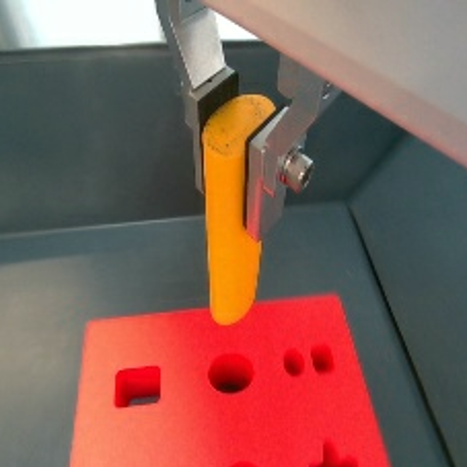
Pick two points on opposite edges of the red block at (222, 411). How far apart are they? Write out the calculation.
Actual size ≈ 22.9 cm
Edges: (77, 411), (373, 411)
Apparent size = 373 − 77 = 296 px
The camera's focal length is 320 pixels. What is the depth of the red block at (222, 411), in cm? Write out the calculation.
Depth = focal length × actual size ÷ apparent size = 320 × 22.9 ÷ 296 = 24.8 cm
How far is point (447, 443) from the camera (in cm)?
27.9
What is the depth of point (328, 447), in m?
0.242
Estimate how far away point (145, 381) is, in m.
0.277
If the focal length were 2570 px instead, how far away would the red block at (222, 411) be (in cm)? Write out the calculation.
Depth = focal length × actual size ÷ apparent size = 2570 × 22.9 ÷ 296 = 198.8 cm
